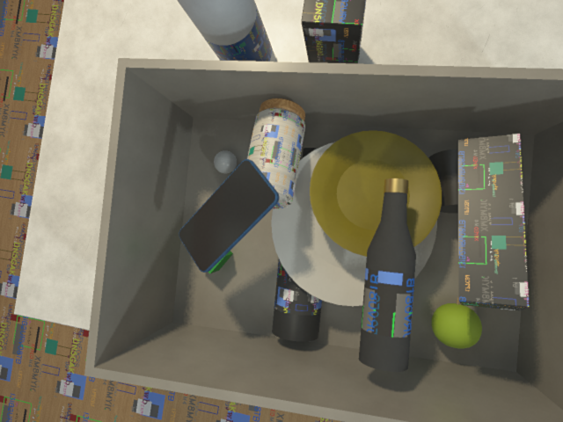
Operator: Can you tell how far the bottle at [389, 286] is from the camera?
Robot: 17.2 inches
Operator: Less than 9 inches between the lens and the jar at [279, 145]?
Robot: no
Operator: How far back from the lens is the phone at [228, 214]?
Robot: 18.5 inches
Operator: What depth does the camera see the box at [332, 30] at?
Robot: 17.9 inches
